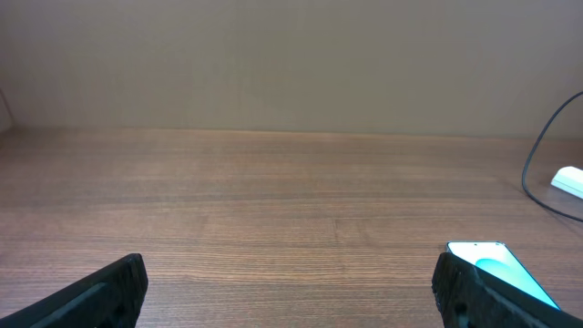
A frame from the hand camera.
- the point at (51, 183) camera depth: 43.8 cm
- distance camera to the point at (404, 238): 36.2 cm
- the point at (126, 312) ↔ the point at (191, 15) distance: 56.1 cm
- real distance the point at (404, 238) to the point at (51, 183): 50.8 cm
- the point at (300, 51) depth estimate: 56.5 cm
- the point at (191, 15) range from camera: 53.1 cm
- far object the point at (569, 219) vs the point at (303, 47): The point at (303, 47)
